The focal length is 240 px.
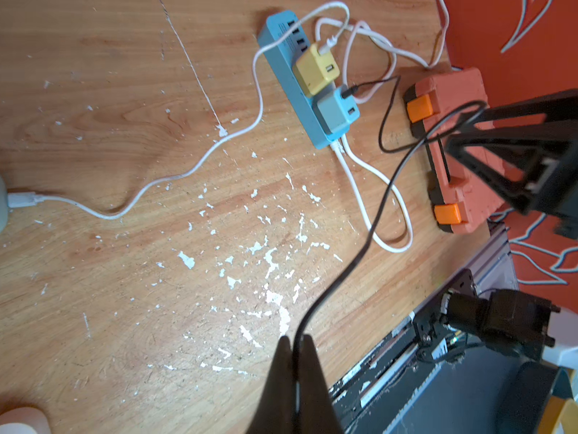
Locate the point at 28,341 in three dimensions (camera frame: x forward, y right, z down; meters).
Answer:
(0.204, -0.210, 0.094)

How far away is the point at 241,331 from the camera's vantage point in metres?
0.28

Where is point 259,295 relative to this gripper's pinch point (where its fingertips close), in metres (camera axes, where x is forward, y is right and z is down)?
(0.200, -0.037, 0.040)

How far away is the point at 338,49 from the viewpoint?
370 millimetres

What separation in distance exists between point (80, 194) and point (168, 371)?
178 mm

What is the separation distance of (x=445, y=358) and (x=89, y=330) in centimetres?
55.9

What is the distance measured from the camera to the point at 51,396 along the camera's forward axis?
0.687 ft

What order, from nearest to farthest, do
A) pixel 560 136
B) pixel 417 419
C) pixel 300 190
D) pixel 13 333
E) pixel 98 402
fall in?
1. pixel 560 136
2. pixel 13 333
3. pixel 98 402
4. pixel 300 190
5. pixel 417 419

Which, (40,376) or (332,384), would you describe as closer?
(40,376)

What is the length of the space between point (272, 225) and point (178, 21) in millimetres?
238

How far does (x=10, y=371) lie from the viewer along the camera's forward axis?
0.20 meters

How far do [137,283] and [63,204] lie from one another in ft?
0.29

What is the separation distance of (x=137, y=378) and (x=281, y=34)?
1.241 feet

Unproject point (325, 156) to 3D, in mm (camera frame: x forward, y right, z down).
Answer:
(351, 54, -82)

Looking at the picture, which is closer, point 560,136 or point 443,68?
point 560,136

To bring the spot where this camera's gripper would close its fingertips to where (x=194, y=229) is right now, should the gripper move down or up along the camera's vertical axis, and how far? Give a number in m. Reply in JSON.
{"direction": "up", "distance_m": 0.036}

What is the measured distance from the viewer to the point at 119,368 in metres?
0.23

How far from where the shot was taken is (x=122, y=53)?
0.24 m

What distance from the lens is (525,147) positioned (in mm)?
182

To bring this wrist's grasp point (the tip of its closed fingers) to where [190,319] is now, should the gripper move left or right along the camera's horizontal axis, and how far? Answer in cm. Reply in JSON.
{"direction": "left", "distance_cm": 10.5}

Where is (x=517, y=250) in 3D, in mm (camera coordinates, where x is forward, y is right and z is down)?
(613, 589, 80)

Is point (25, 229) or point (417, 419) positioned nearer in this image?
point (25, 229)

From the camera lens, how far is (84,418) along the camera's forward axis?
219 millimetres

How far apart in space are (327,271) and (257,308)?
0.11m

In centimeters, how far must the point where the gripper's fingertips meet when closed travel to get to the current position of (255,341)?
21.9

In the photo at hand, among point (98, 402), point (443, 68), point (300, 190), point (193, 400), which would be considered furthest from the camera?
point (443, 68)

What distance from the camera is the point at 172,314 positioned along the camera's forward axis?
253 millimetres
